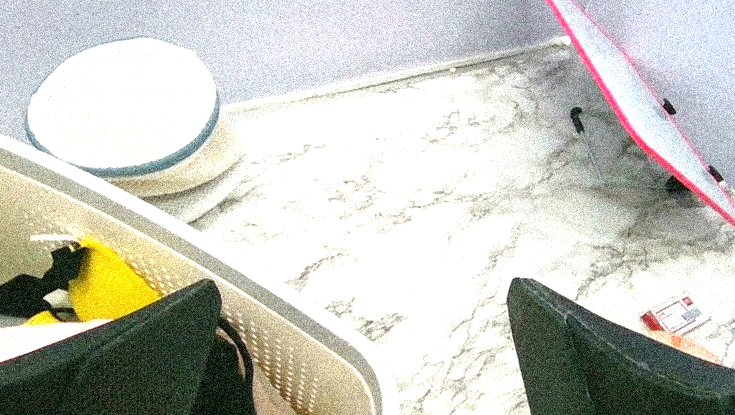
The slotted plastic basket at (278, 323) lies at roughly 28 cm from the camera.
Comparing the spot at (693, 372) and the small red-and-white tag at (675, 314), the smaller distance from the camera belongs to the spot at (693, 372).
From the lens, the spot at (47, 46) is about 49 cm away.
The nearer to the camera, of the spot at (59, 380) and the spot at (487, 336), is the spot at (59, 380).
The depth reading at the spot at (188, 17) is 54 cm.
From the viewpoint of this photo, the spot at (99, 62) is 46 cm away.
